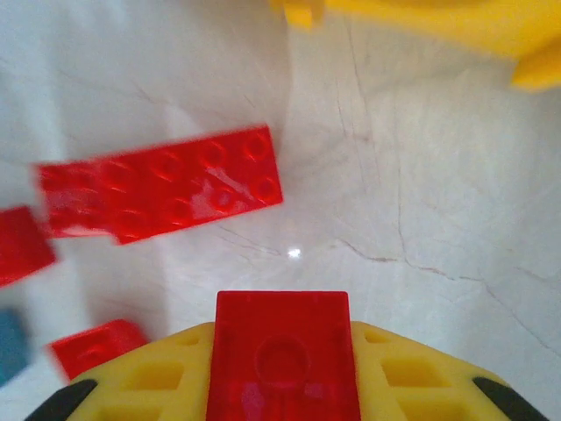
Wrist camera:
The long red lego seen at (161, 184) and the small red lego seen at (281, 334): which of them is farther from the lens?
long red lego

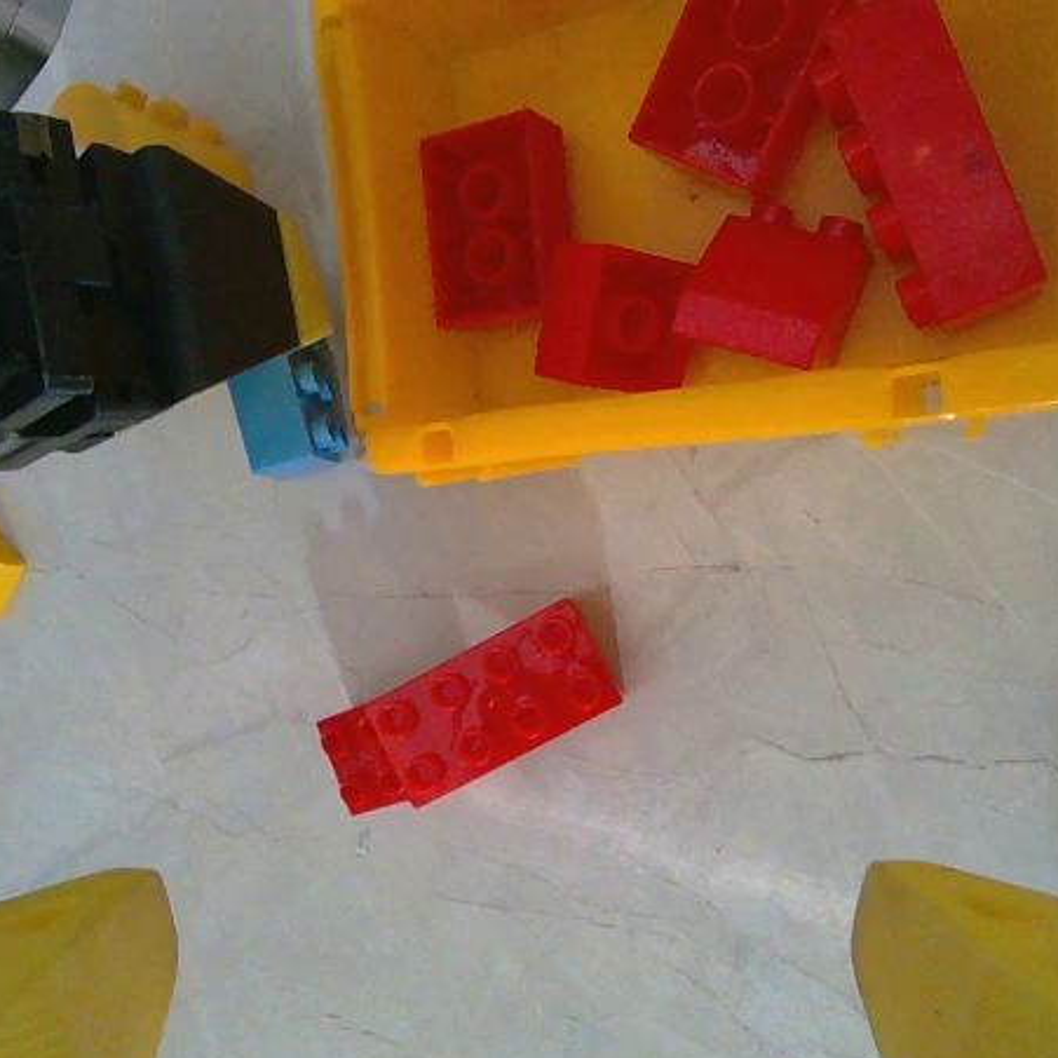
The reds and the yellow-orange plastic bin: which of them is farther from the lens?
reds

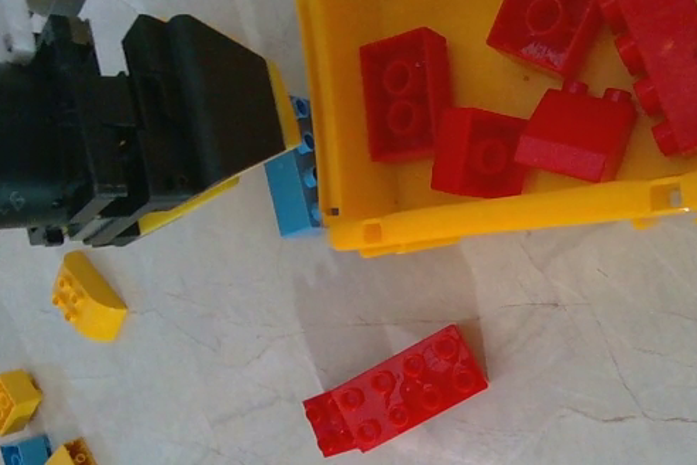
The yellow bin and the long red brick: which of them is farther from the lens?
long red brick

